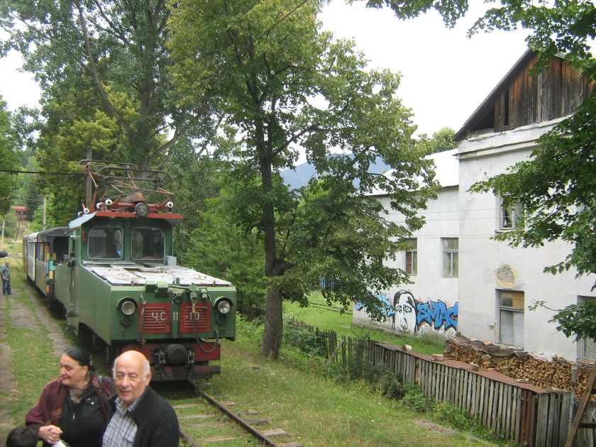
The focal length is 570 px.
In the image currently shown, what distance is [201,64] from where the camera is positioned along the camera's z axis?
51.5ft

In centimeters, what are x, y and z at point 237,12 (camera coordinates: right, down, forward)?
(-156, -543, 1462)

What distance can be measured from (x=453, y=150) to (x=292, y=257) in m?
16.9

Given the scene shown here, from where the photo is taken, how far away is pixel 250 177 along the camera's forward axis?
54.5ft

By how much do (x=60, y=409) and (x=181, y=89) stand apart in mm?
13400

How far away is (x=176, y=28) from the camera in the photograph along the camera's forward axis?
53.4 ft

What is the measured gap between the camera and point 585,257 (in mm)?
8273

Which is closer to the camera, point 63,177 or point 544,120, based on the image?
point 544,120

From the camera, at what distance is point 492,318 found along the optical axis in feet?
65.1

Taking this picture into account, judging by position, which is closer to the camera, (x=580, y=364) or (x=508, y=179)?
(x=508, y=179)

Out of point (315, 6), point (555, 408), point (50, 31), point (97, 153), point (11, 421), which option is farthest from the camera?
point (97, 153)

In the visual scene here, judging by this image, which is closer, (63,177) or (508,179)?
(508,179)

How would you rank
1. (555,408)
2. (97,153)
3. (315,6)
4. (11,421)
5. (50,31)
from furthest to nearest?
(97,153) → (50,31) → (315,6) → (555,408) → (11,421)

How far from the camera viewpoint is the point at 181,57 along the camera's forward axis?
16.8 meters

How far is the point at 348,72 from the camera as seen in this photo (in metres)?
15.3

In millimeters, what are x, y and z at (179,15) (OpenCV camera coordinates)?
(-3349, -5903, 16109)

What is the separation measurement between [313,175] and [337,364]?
18.1 feet

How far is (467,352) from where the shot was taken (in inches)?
695

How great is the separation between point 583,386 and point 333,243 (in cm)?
763

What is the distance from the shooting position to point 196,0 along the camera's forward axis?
14.8 m

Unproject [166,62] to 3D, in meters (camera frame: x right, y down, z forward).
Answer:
(-6.02, -7.35, 25.98)

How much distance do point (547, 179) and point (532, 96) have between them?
10568 mm

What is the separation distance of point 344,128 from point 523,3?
278 inches
